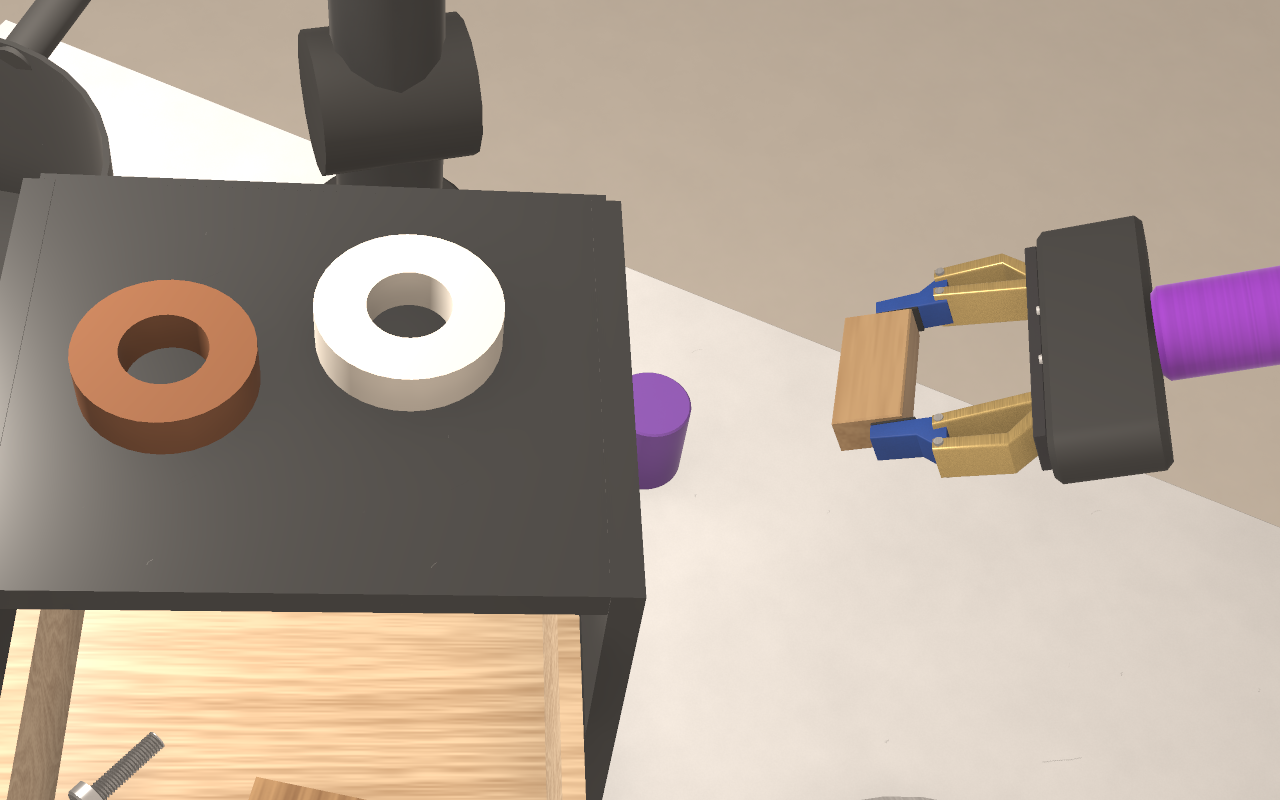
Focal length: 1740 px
Judging by eye, the bolt located at (119, 771) is 64.0 centimetres from the camera.
Relative to the camera, the block located at (875, 375) sits at a depth of 83.0 centimetres.
The scene depth at the spot at (1164, 431) is 74.3 centimetres.
From where the picture was taken, the spot at (968, 299) is about 85.2 centimetres away.
Judging by eye, the spot at (496, 87) is 207.4 centimetres from the camera.
Looking through the camera, the spot at (806, 59) is about 216.6 centimetres away.
The spot at (377, 703) lies at roughly 68.0 centimetres from the camera.
